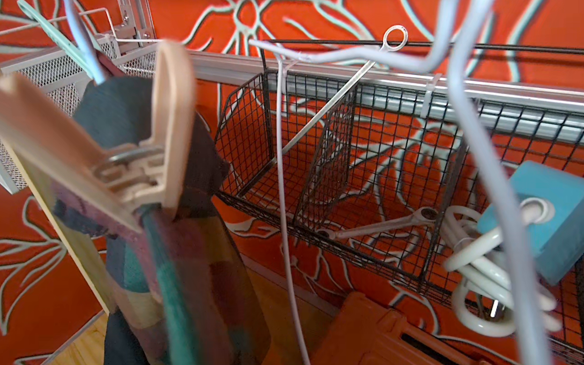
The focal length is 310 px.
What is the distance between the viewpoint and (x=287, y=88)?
39.0 centimetres

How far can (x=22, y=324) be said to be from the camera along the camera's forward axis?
44.9 centimetres

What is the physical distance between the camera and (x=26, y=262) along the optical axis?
43.4 cm

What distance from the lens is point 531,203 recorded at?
0.628 feet

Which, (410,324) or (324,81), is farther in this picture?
(410,324)

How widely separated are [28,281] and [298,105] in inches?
20.39

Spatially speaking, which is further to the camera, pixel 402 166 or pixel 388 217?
pixel 388 217

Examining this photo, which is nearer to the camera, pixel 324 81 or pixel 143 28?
pixel 324 81

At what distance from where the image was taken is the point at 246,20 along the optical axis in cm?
40.8

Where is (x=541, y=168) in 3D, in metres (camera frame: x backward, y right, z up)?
(-0.205, 0.138, 0.007)

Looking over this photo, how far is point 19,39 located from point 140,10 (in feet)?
0.607

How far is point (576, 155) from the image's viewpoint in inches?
11.87

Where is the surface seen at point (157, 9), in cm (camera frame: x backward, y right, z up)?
(-47.3, -22.0, 26.2)

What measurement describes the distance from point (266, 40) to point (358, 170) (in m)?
0.201

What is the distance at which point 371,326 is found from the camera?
19.50 inches

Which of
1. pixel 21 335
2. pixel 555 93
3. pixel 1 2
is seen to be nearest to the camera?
pixel 555 93

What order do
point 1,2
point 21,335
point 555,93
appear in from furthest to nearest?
point 21,335 > point 1,2 > point 555,93

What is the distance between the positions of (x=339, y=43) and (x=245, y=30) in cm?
13.4

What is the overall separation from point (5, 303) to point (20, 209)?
15.3cm

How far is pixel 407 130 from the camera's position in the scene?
382 mm

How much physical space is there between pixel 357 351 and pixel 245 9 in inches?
18.46

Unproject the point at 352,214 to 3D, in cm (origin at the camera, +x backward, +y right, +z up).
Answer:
(-48.3, 8.5, -4.5)

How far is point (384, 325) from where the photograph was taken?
19.56 inches
